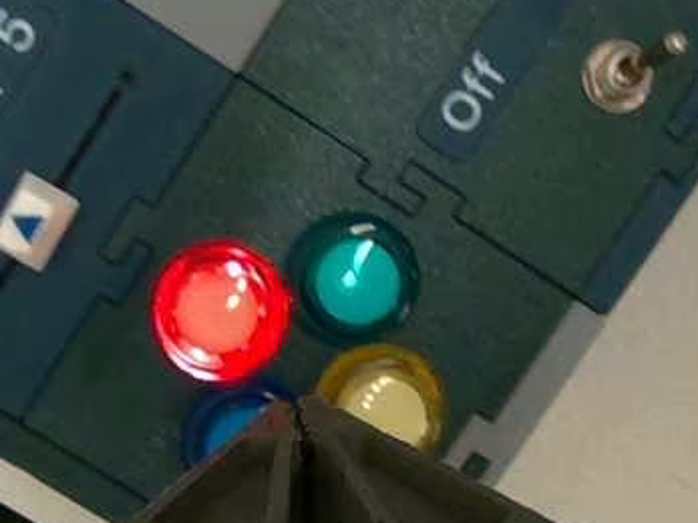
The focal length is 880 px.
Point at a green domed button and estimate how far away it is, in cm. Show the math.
Pixel: (357, 270)
Endpoints: (316, 304), (397, 263)
Size in pixels = √((397 − 316)² + (304 − 263)²) = 91 px
True size ≈ 2.1 cm
Distance = focal length × true size ÷ size in pixels = 880 × 2.1 ÷ 91 = 20.3 cm
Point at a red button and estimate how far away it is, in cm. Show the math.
Pixel: (220, 294)
Endpoints: (151, 311), (290, 311)
Size in pixels = 290 − 151 = 139 px
True size ≈ 3.3 cm
Distance = focal length × true size ÷ size in pixels = 880 × 3.3 ÷ 139 = 20.9 cm
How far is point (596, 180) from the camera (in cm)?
21.3
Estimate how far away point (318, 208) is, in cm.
21.2
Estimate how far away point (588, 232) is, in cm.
21.5
